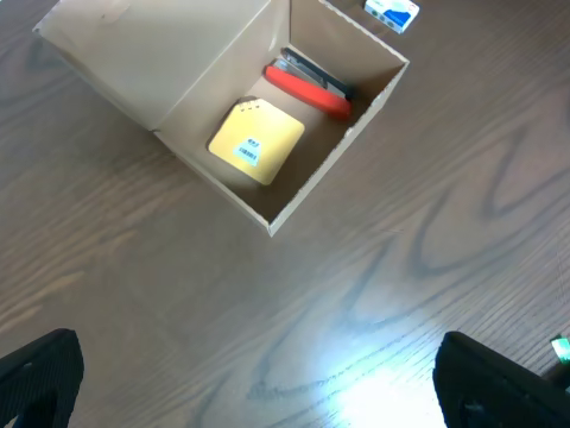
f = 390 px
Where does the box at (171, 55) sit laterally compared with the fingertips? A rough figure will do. left 77 millimetres
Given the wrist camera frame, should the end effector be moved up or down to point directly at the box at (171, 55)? up
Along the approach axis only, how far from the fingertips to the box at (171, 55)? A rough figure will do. 314 millimetres
